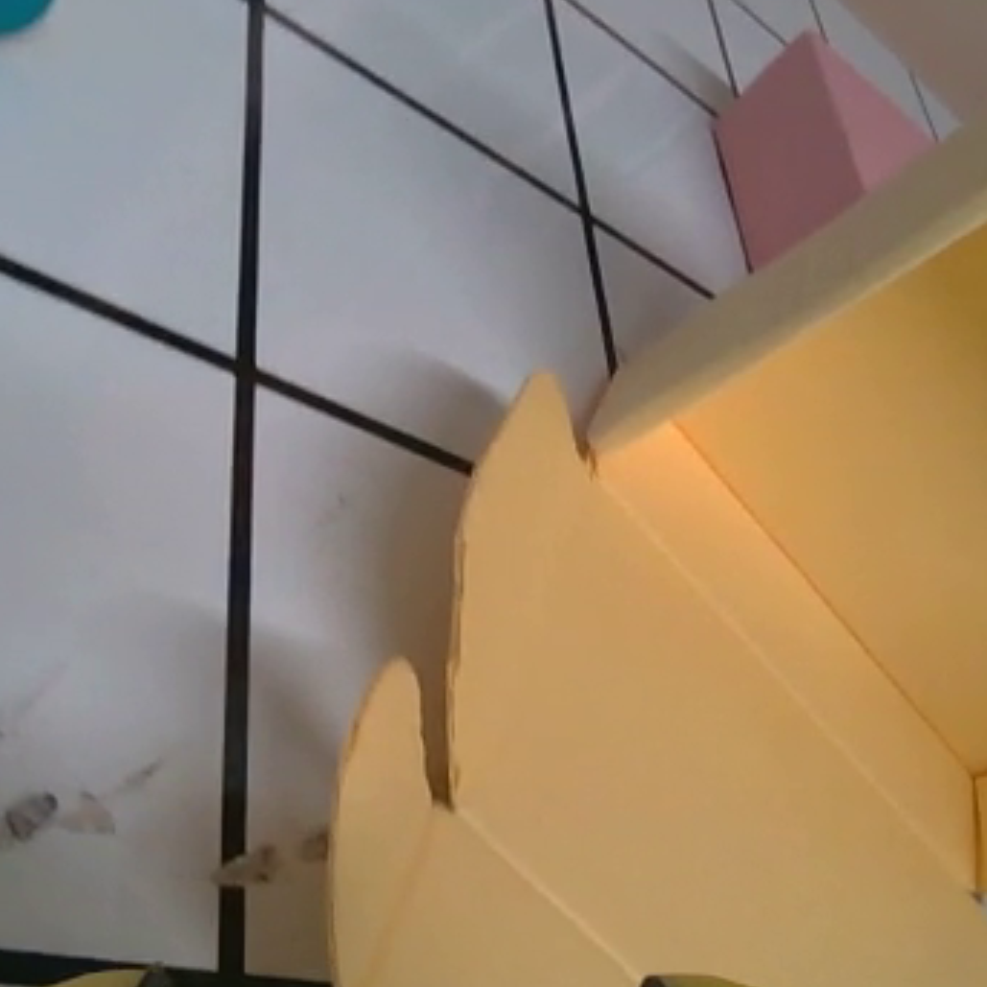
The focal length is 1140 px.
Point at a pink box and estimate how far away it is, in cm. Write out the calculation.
Location: (812, 136)
Edge pixels: (732, 193), (873, 84)
Apparent span = sqrt((873 - 732)**2 + (193 - 84)**2) = 178 px
Actual span ~ 5.5 cm
Depth = focal length * actual span / apparent span = 1140 * 5.5 / 178 = 35.2 cm
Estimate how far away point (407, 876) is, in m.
0.16
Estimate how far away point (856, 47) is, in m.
0.55
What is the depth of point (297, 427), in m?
0.19
